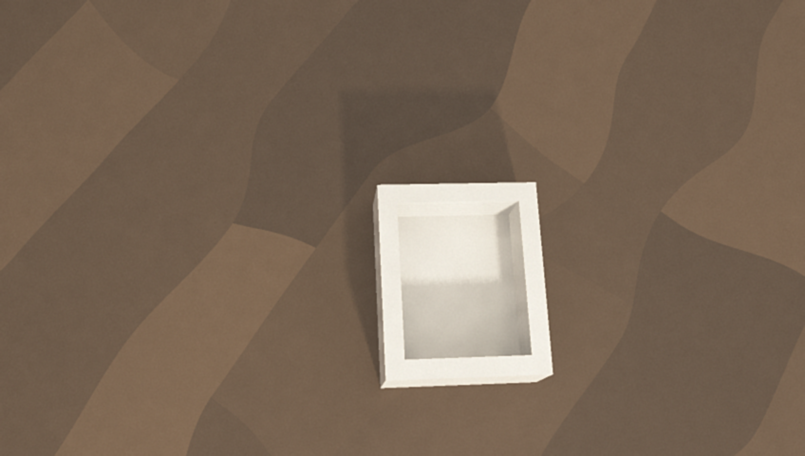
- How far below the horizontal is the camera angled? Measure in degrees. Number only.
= 74
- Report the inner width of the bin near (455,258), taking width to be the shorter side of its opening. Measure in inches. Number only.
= 2
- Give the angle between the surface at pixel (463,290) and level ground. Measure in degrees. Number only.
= 0
